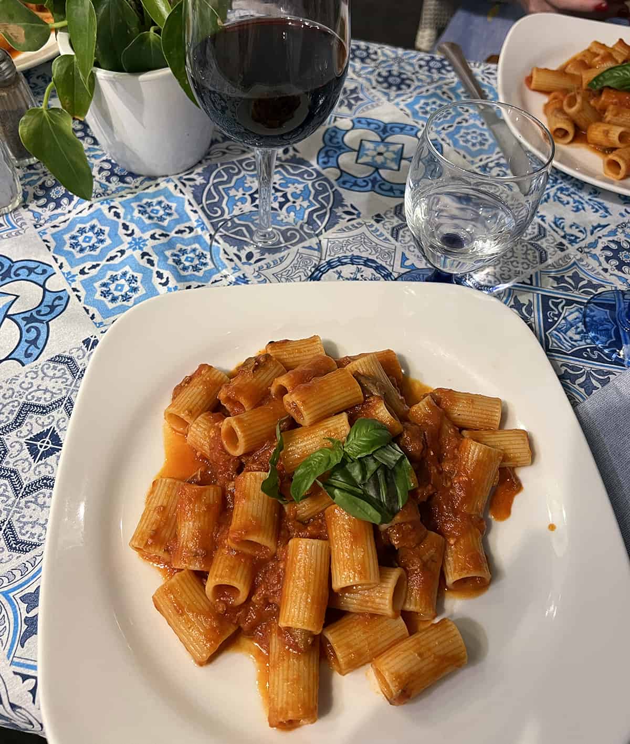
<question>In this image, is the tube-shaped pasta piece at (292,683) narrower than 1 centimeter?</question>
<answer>no</answer>
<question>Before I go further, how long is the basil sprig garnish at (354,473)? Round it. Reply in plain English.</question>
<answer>Probably 6 centimeters.</answer>
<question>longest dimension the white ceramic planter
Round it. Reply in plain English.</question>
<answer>Approximately 11 centimeters.</answer>
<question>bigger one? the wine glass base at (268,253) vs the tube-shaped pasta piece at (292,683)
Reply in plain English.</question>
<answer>the wine glass base</answer>
